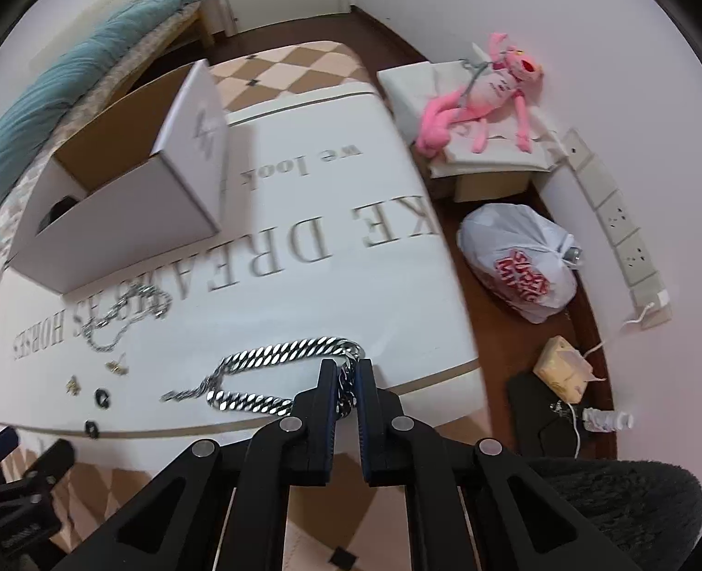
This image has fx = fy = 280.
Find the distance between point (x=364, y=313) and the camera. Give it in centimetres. 13.9 cm
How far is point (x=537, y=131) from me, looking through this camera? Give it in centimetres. 49.8 cm
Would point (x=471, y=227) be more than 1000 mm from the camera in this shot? No
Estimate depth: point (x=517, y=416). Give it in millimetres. 482 mm
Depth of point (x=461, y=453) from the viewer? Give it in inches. 2.6 in
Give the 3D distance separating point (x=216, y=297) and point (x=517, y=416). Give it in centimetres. 60.9 cm
